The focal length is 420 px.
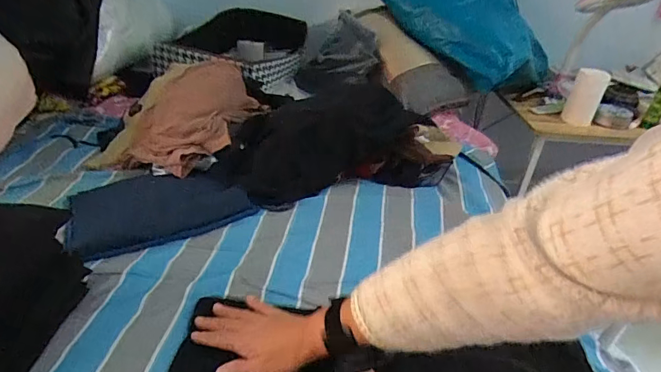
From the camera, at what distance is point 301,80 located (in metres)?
1.181

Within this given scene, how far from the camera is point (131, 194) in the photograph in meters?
0.747

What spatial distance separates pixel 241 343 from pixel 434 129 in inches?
22.02

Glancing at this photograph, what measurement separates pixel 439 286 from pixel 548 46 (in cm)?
130.3

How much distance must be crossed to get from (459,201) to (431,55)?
471 mm

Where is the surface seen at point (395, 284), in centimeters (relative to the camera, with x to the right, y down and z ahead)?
(6.3, 9.6, 41.5)

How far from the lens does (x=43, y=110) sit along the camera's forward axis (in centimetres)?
94.3

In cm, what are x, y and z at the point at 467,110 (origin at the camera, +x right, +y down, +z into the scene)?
(38.5, -21.2, 119.4)

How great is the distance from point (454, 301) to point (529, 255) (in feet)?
0.310

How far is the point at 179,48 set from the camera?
100.0 centimetres

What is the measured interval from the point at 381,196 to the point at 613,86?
0.855 metres

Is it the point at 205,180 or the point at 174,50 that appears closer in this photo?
the point at 205,180

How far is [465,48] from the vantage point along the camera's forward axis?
1181 mm

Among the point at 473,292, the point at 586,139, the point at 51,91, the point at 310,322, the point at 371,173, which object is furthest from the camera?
the point at 586,139

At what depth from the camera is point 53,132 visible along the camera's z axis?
90.8 cm

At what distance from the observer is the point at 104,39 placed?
40.21 inches

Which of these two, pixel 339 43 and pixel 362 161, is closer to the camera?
pixel 362 161

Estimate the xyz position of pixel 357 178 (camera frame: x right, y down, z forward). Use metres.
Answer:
(0.053, -0.015, 0.848)

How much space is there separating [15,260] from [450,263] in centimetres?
50.2

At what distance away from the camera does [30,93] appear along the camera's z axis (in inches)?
32.92

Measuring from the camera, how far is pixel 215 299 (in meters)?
0.588

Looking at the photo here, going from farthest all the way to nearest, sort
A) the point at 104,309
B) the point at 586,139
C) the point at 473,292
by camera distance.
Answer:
1. the point at 586,139
2. the point at 104,309
3. the point at 473,292

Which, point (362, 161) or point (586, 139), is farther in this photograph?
point (586, 139)
